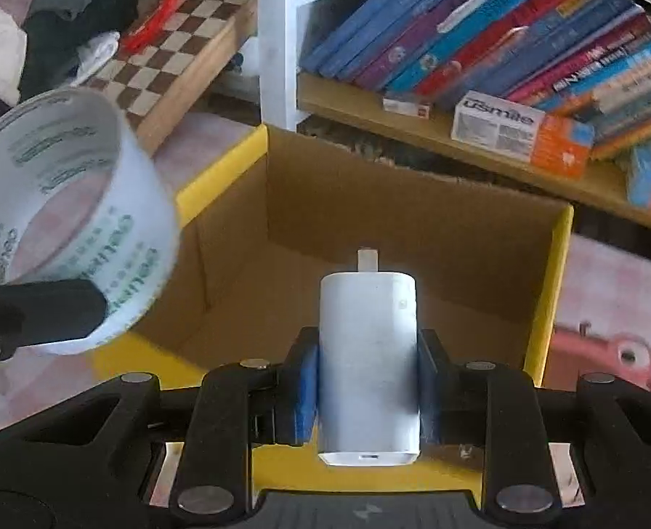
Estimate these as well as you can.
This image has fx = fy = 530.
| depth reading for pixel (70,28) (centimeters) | 61 |
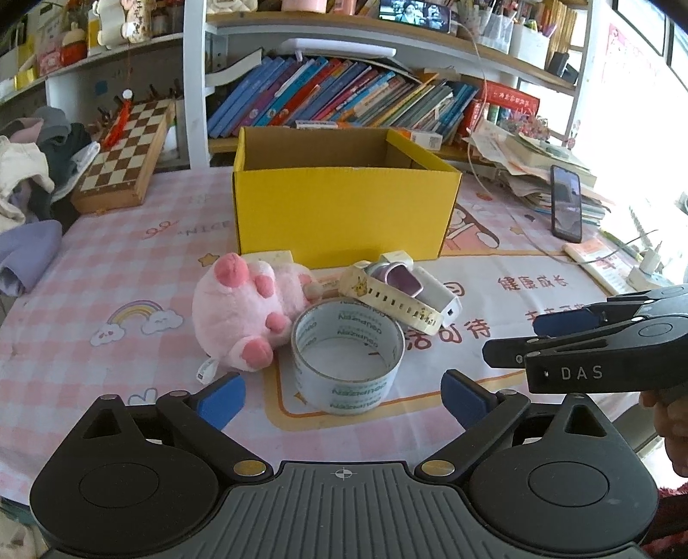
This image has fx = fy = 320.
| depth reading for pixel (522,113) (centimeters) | 70 |
